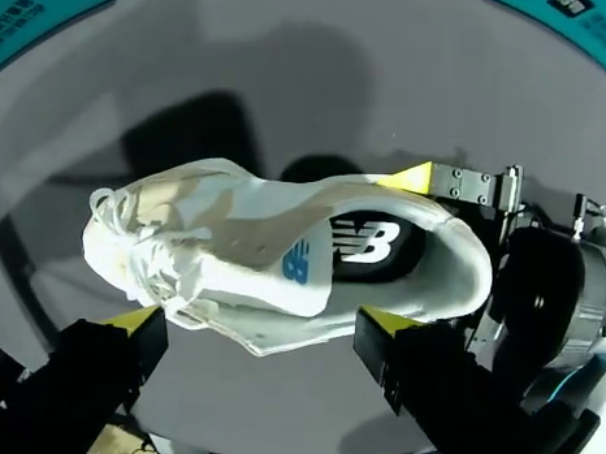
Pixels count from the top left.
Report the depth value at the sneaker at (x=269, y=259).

11.7 centimetres.

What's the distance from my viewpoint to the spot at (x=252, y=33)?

18.9 centimetres.

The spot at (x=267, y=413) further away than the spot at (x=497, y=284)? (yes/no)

Yes.

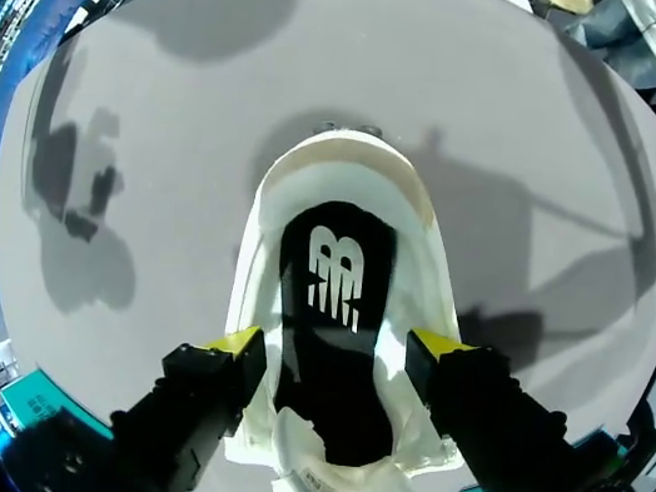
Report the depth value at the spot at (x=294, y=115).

17.2 centimetres.

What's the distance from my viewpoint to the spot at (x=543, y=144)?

16.3 centimetres.

